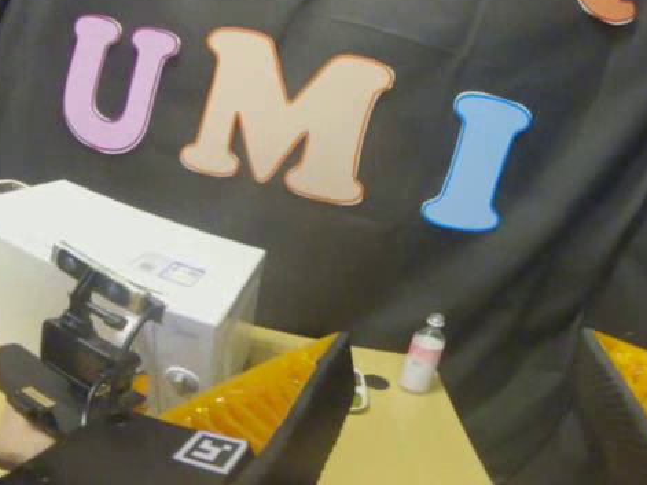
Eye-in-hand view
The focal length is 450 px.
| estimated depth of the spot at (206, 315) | 498 mm |
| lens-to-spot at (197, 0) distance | 729 mm |
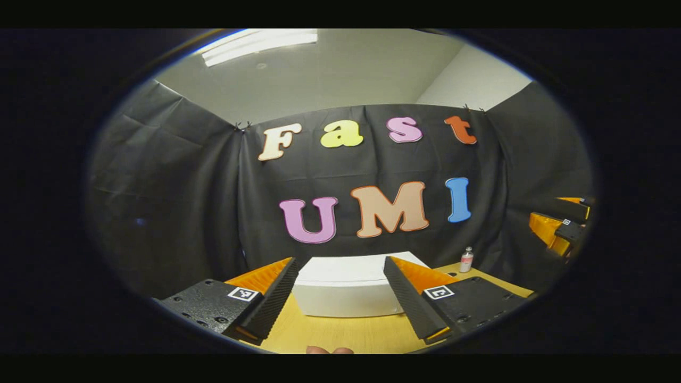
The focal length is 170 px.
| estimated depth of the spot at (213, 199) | 683 mm |
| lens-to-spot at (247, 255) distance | 736 mm |
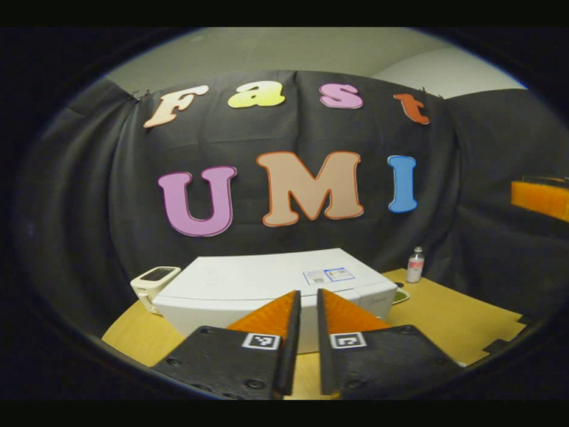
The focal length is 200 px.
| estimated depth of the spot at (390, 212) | 728 mm |
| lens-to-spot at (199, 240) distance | 637 mm |
